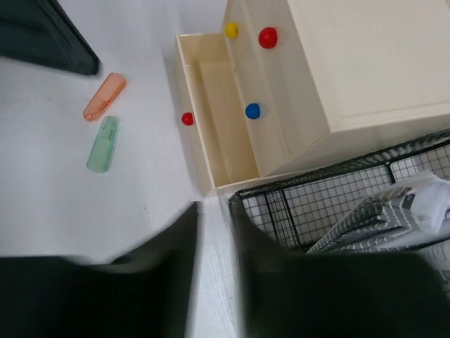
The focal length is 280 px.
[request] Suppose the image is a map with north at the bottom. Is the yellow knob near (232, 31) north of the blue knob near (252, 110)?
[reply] no
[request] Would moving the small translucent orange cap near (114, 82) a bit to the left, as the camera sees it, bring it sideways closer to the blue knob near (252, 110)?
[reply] no
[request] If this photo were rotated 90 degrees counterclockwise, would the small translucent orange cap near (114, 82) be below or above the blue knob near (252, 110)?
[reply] below
